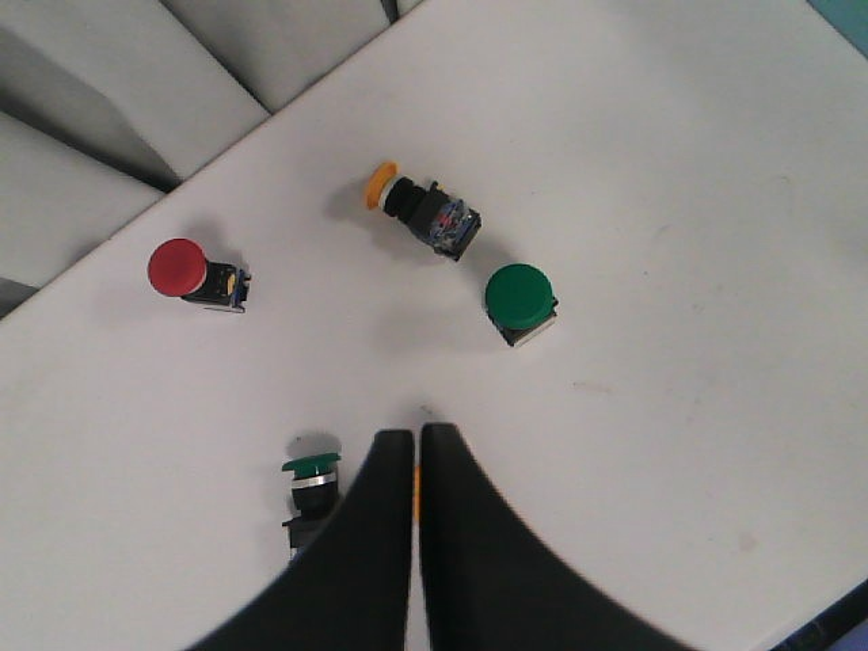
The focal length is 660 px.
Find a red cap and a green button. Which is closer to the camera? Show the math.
Red cap: pixel (179, 265), depth: about 42.5 cm
Green button: pixel (520, 299), depth: about 37.8 cm
Comparison: 37.8 < 42.5
Answer: green button
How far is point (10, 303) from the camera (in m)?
0.539
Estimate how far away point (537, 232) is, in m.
0.463
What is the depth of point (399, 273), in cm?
47.6
